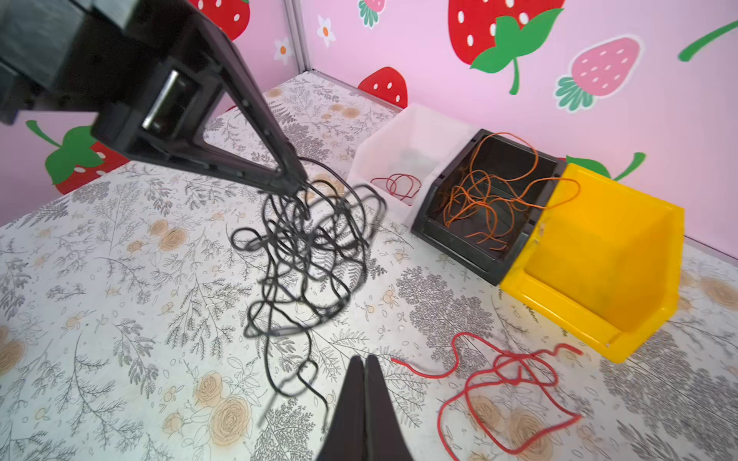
What's the depth of the surface at x=524, y=331 in this frame? No need to be exact. Reply in plain English.
About 30 cm from the camera.
Tell me how far into the scene the surface at x=152, y=118 sits, measured from the camera. No need to be exact. Reply in plain English.
It's 11 cm away.
When you look at this picture and think about how far things are from the camera, which would you say is nearer, the surface at x=635, y=187 or the surface at x=607, y=272? Reply in plain English.
It's the surface at x=607, y=272.
For the log: distance between the surface at x=309, y=290 and the surface at x=286, y=118? No need to be exact. Reply in plain English.
It comes to 39 cm.
Camera-to-surface at x=309, y=290 range? No need to be exact. Reply in plain English.
The surface at x=309, y=290 sits about 34 cm away.
Give me the depth of the surface at x=612, y=88. No need to be exact. Reply in plain English.
That's 35 cm.
